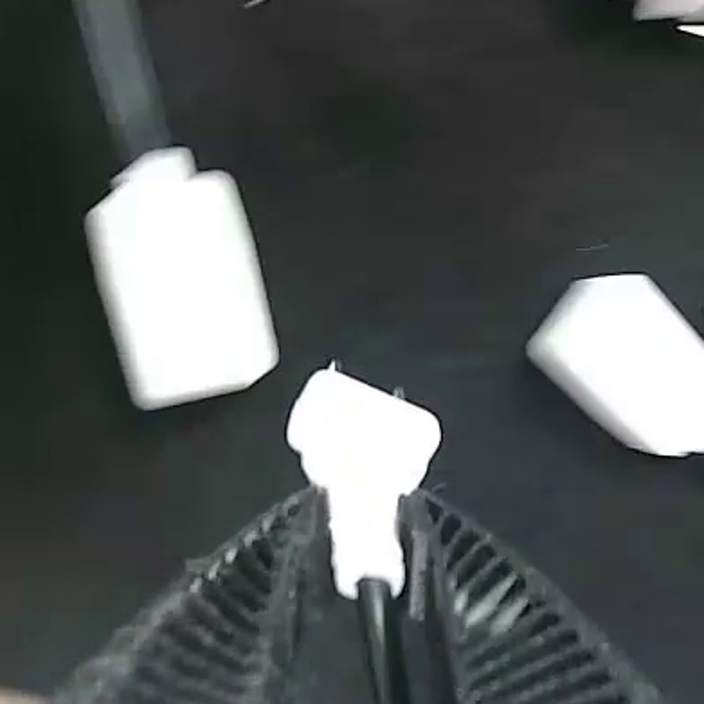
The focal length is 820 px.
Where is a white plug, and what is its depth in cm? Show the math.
Position in the image: (614, 344)
Opposite edges: (594, 419), (685, 321)
Apparent size = sqrt((685 - 594)^2 + (419 - 321)^2) = 134 px
Real size: about 3.7 cm
Distance = focal length * real size / apparent size = 820 * 3.7 / 134 = 22.6 cm
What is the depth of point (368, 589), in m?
0.116
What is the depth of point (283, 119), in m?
0.212
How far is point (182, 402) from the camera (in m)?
0.208
